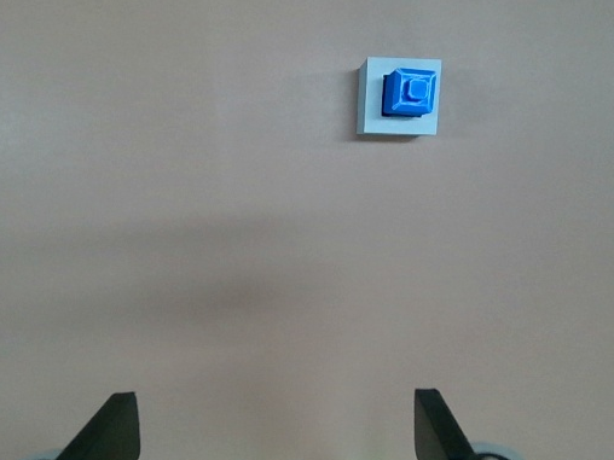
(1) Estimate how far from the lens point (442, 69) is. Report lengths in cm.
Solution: 63.8 centimetres
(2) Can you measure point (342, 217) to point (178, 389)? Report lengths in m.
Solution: 0.366 metres
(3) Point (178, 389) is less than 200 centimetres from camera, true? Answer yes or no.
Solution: yes
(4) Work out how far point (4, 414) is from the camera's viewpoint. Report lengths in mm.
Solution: 724 millimetres
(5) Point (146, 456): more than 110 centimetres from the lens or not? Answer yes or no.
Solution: no
